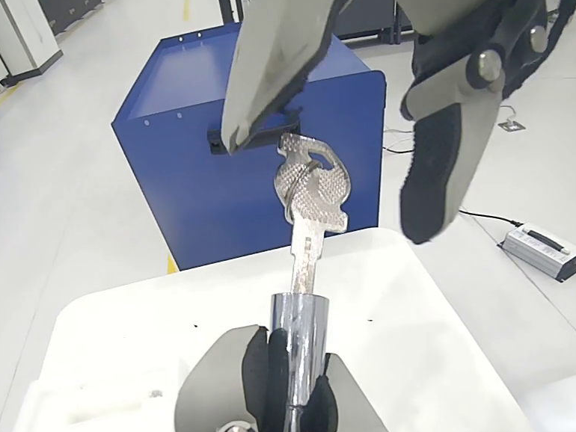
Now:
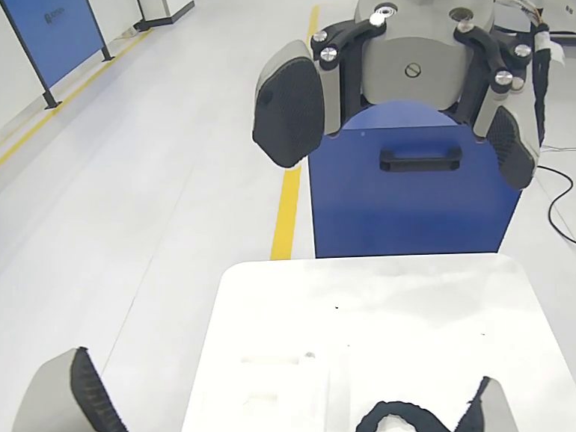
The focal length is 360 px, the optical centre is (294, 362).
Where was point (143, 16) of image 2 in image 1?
[8, 72]
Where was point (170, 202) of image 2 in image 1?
[50, 251]
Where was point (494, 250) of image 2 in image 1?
[372, 224]
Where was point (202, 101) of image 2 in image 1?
[77, 143]
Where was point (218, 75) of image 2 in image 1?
[91, 115]
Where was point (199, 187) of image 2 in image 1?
[81, 229]
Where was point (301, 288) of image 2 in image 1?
[154, 311]
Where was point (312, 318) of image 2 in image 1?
[167, 343]
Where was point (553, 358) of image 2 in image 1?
[453, 329]
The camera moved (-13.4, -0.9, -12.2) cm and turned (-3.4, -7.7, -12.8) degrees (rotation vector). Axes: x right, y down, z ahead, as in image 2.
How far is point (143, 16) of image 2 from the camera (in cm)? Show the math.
Match in image 1: (8, 72)
Lens distortion: too large to triangulate
Depth: about 463.8 cm
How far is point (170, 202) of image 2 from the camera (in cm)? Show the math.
Match in image 1: (50, 251)
Lens distortion: too large to triangulate
Depth: about 205.8 cm
